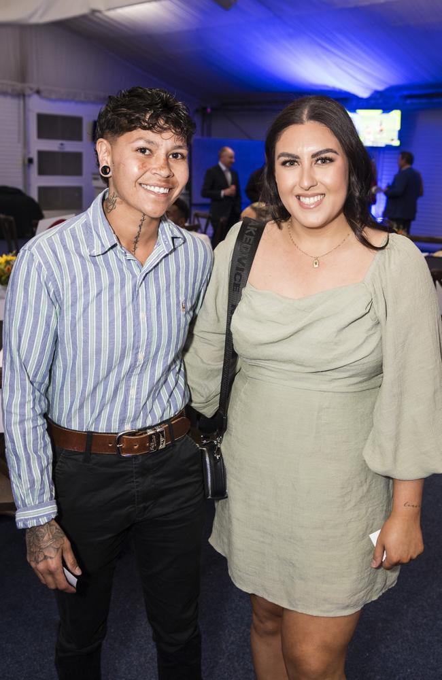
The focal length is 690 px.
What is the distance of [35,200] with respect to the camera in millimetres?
13898

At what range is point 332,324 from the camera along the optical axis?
4.74 feet

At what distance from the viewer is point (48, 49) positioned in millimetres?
13266

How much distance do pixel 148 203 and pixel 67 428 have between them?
498 mm

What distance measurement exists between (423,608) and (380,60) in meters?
10.2

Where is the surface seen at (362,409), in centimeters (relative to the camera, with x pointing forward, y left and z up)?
(149, -31, -15)

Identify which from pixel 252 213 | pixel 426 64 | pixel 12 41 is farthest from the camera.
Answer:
pixel 12 41

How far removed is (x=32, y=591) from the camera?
8.48 ft

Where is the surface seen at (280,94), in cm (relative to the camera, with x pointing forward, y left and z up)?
(1417, -122, 502)

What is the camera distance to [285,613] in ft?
5.29

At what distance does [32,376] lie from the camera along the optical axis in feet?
4.54

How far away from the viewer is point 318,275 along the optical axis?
1.52 metres

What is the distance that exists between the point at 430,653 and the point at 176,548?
1190 millimetres

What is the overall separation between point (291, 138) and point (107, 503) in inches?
34.5

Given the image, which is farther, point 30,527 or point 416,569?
point 416,569

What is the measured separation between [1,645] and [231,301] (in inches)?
58.4

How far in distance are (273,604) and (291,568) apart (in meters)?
0.18

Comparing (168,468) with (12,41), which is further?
(12,41)

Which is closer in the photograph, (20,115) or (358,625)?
(358,625)

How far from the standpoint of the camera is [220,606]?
2.51 metres

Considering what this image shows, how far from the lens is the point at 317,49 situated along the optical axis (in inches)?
437

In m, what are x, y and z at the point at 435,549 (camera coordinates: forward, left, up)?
(2.95, -0.91, -0.89)

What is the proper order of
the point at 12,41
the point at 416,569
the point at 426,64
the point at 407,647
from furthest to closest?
the point at 12,41 > the point at 426,64 > the point at 416,569 > the point at 407,647
